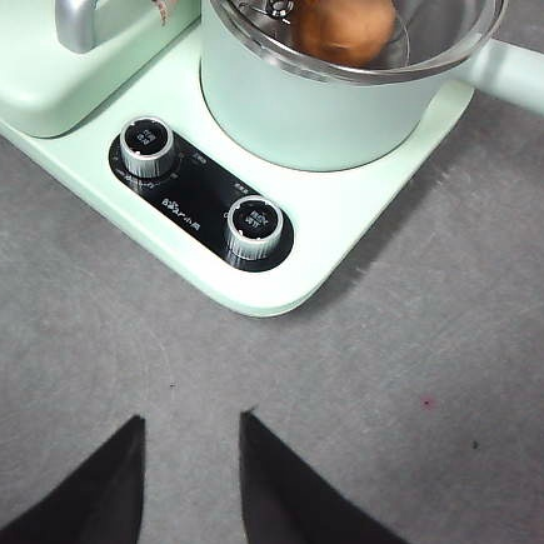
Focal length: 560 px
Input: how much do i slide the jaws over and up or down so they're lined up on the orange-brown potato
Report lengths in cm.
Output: 8 centimeters right, 10 centimeters up
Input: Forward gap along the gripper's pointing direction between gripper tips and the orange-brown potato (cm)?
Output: 24 centimeters
